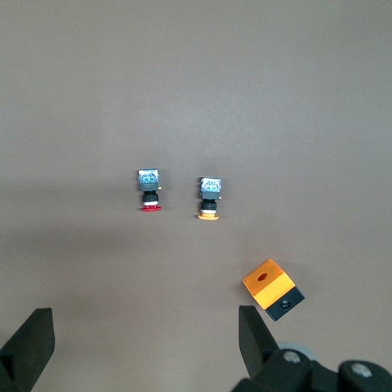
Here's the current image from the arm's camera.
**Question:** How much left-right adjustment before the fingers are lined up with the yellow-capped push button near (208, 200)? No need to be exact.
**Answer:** Right: 92 millimeters.

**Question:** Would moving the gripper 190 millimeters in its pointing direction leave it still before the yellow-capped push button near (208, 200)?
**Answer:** Yes.

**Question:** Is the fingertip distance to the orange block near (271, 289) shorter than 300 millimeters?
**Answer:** No.

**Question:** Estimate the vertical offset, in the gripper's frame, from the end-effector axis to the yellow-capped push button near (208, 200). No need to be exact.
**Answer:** Up: 5 millimeters.

